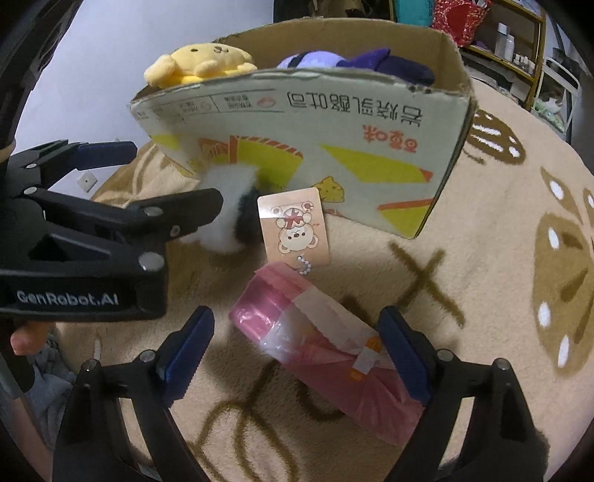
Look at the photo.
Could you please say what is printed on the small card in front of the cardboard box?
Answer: It has a cartoon bear-like character printed on it.
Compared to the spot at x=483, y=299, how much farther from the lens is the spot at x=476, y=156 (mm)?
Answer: 51
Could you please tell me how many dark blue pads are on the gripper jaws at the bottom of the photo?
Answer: Two pads.
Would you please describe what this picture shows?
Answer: A black gripper is positioned over a pink wrapped package on a tan patterned blanket, with a small card and an open cardboard box holding soft-looking items behind it.
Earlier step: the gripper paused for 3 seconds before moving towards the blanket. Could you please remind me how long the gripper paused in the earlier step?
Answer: The gripper paused for 3 seconds.
